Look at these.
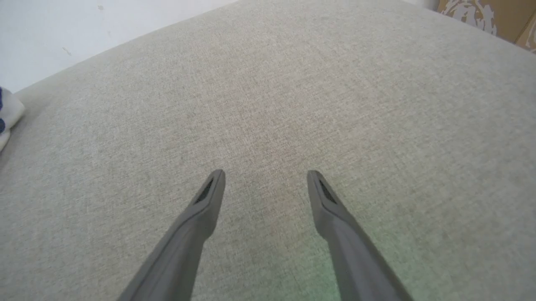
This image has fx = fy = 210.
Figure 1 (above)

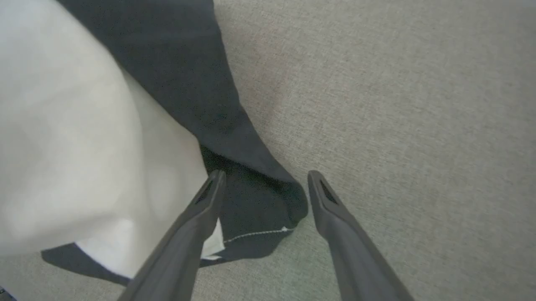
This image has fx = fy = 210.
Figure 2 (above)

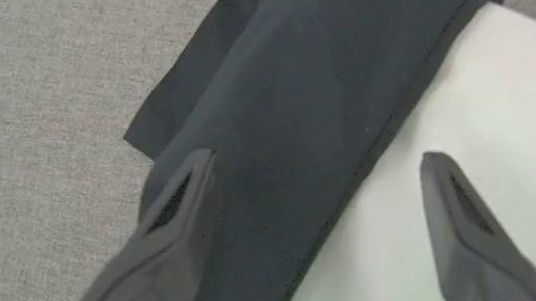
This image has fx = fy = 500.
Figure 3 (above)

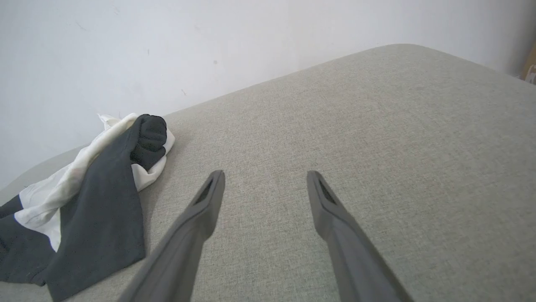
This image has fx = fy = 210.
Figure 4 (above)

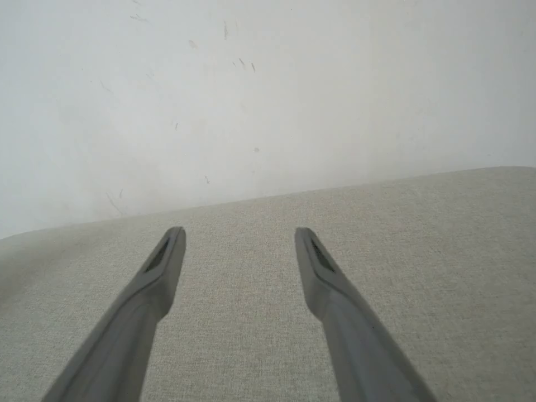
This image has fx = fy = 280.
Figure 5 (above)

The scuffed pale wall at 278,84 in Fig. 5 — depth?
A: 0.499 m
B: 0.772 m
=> A
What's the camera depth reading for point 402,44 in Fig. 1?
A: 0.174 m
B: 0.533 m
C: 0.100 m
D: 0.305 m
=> A
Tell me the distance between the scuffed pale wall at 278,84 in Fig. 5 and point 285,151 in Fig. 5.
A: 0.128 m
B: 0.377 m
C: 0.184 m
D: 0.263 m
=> A
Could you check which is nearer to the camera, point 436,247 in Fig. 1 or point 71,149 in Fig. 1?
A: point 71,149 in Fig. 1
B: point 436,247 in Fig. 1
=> B
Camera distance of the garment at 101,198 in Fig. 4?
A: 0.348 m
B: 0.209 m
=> B
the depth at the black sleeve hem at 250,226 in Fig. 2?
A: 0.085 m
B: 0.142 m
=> B
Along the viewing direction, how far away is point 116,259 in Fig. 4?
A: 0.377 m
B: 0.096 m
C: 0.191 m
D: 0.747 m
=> C
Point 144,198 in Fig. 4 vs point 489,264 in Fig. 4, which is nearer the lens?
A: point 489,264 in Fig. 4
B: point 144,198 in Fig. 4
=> A
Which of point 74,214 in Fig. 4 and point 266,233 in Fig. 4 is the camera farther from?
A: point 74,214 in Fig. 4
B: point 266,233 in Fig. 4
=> A
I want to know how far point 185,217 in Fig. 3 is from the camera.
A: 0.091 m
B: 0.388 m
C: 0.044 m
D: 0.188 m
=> A
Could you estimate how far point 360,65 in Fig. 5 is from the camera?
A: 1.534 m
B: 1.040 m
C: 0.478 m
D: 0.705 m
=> C
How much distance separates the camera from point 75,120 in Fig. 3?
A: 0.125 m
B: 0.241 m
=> B
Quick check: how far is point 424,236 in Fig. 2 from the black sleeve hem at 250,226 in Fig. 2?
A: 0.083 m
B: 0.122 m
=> B
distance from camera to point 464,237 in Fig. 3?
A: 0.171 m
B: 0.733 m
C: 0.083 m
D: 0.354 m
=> C
